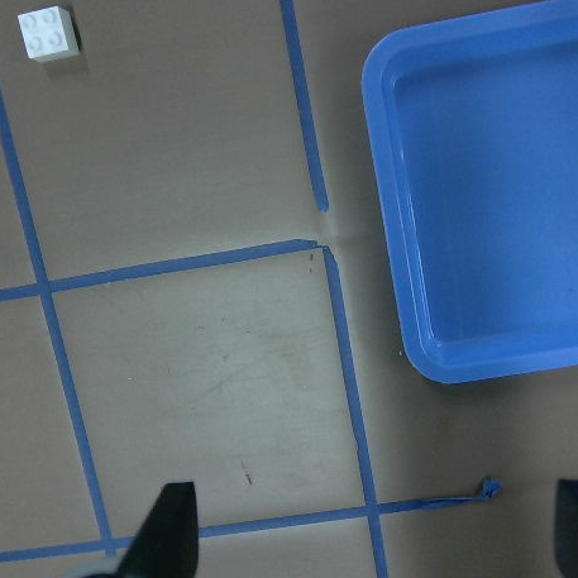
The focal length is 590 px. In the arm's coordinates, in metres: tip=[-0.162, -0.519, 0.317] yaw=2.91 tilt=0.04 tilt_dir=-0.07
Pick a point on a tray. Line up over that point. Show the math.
Tray: at (553, 135)
Where the gripper would land: (366, 299)
Gap right in the image ≈ 0.146 m
Gap up in the image ≈ 0.127 m
Image right, in the arm's axes = (cos(yaw), sin(yaw)) = (cos(2.91), sin(2.91)) = (-0.973, 0.230)
Image up, in the arm's axes = (-sin(yaw), cos(yaw)) = (-0.230, -0.973)
Move = gap right * image right + gap up * image up = 0.146 * (-0.973, 0.230) + 0.127 * (-0.230, -0.973) = (-0.171, -0.090) m
Target = tip + move = (-0.162, -0.519) + (-0.171, -0.090) = (-0.333, -0.609) m
Length of the move = sqrt((-0.171)^2 + (-0.090)^2) = 0.193 m
Lined up already (within 0.02 m)? 0.193 >= 0.02, so no
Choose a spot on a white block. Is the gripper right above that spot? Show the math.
White block: at (47, 30)
Where the gripper would land: (366, 299)
Gap right in the image ≈ -0.237 m
Gap up in the image ≈ 0.212 m
Image right, in the arm's axes = (cos(yaw), sin(yaw)) = (cos(2.91), sin(2.91)) = (-0.973, 0.230)
Image up, in the arm's axes = (-sin(yaw), cos(yaw)) = (-0.230, -0.973)
Move = gap right * image right + gap up * image up = -0.237 * (-0.973, 0.230) + 0.212 * (-0.230, -0.973) = (0.182, -0.261) m
Target = tip + move = (-0.162, -0.519) + (0.182, -0.261) = (0.020, -0.780) m
Length of the move = sqrt(0.182^2 + (-0.261)^2) = 0.318 m
Lined up (within 0.02 m)? 0.318 >= 0.02, so no
